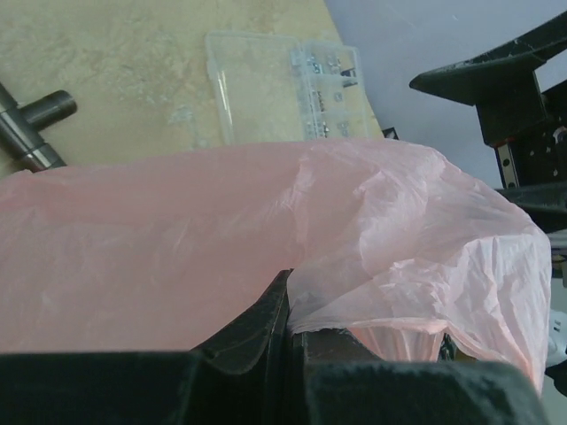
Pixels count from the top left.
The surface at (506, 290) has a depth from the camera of 4.8 in.
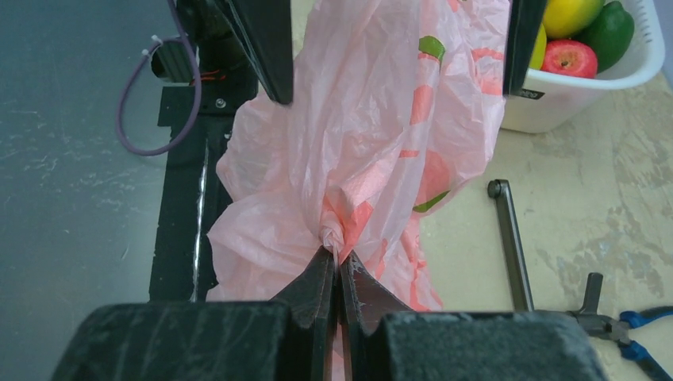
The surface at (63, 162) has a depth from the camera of 16.6 in.
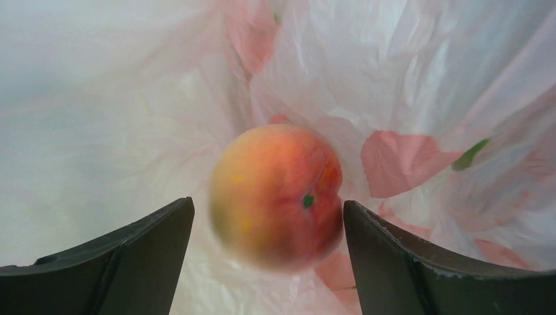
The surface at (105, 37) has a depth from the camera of 9.1 in.
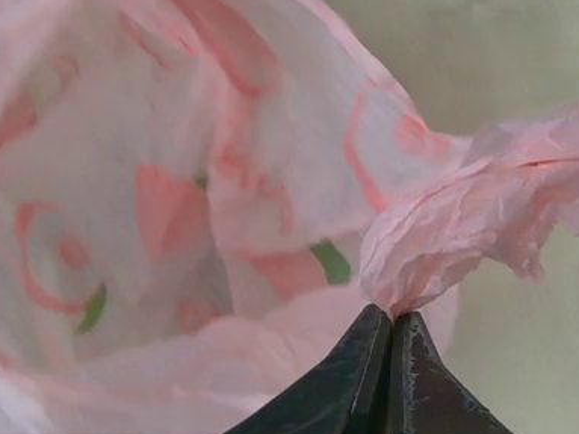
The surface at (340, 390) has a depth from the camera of 3.8 in.
